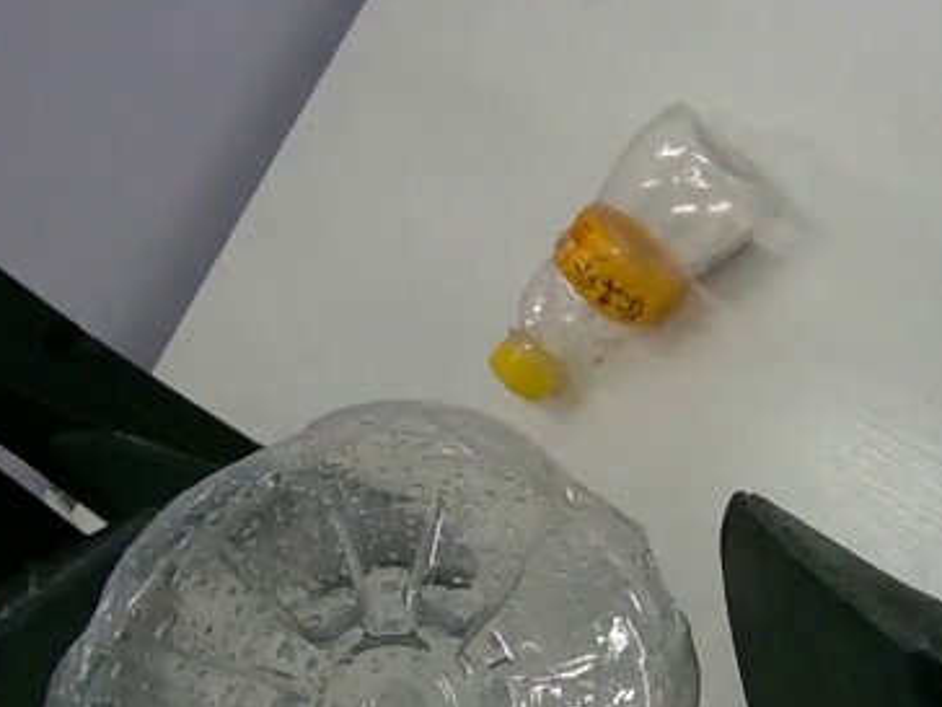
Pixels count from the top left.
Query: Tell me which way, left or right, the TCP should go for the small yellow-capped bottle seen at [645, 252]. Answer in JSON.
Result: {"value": "right"}
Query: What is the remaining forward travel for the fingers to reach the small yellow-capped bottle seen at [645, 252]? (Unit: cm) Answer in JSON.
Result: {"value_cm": 24.2}
